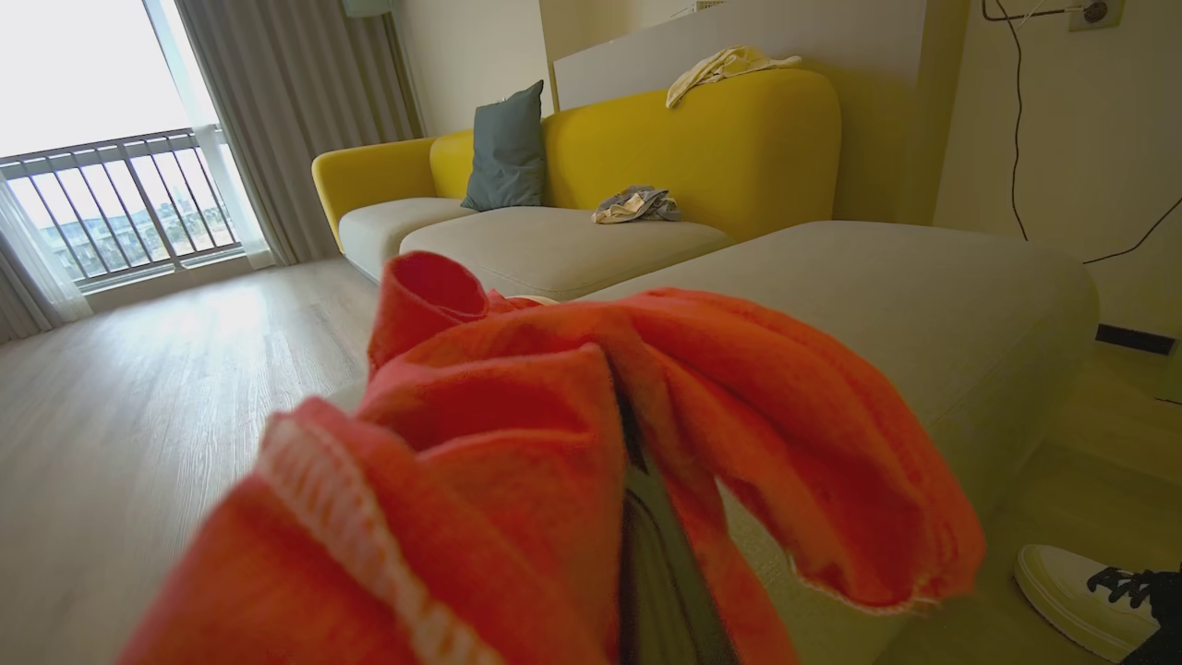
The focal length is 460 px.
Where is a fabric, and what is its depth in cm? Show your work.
Pixel: (301, 66)
Edge pixels: (227, 138), (403, 72)
Size in the image = sqrt((403 - 227)^2 + (138 - 72)^2) = 188 px
True size ≈ 120.7 cm
Depth = focal length * true size / size in the image = 460 * 120.7 / 188 = 295.3 cm
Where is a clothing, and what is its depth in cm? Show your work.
Pixel: (646, 201)
Edge pixels: (599, 205), (675, 203)
Size in the image = sqrt((675 - 599)^2 + (205 - 203)^2) = 76 px
True size ≈ 19.5 cm
Depth = focal length * true size / size in the image = 460 * 19.5 / 76 = 118.0 cm
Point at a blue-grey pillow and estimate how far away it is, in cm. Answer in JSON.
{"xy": [506, 181], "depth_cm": 169.1}
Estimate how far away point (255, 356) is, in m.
1.657
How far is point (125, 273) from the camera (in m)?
2.716
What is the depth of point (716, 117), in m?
1.070
